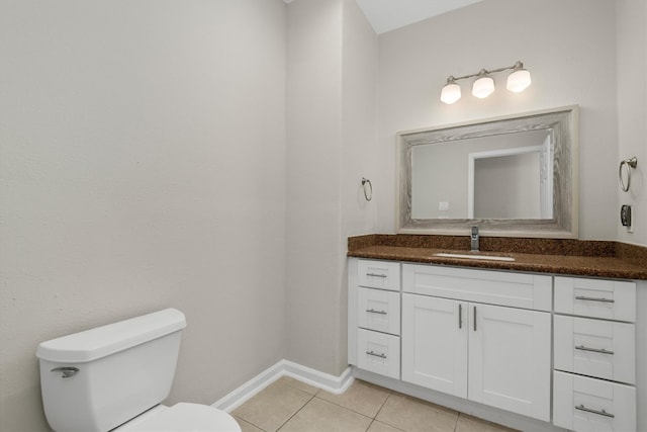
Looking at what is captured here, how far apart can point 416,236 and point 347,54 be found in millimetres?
1402

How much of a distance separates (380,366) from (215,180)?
1.51 metres

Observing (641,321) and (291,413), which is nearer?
(641,321)

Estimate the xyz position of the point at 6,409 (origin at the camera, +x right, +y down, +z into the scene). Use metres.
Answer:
(-1.00, 0.61, 0.91)

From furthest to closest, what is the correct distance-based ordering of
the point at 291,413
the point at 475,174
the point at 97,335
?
1. the point at 475,174
2. the point at 291,413
3. the point at 97,335

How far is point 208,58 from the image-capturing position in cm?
154

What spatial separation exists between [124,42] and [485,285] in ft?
6.67

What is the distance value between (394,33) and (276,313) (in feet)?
7.83

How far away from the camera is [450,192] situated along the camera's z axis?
2.17m

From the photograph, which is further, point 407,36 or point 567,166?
point 407,36

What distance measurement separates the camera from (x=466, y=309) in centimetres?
158

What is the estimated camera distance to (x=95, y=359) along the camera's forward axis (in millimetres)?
916

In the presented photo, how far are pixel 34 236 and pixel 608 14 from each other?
3.06 metres

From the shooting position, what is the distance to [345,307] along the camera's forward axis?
1933 mm

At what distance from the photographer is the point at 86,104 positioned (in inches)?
42.7

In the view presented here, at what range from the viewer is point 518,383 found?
1.46 metres

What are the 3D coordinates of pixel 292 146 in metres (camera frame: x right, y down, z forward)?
(-0.22, -0.49, 2.04)

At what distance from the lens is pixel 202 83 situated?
1510 mm

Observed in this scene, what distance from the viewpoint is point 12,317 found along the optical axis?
92 centimetres

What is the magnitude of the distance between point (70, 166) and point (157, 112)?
0.42 m

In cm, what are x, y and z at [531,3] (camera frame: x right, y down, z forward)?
(138, -141, 191)

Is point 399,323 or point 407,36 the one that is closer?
point 399,323

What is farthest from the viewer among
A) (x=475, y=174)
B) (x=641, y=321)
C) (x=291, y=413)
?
(x=475, y=174)
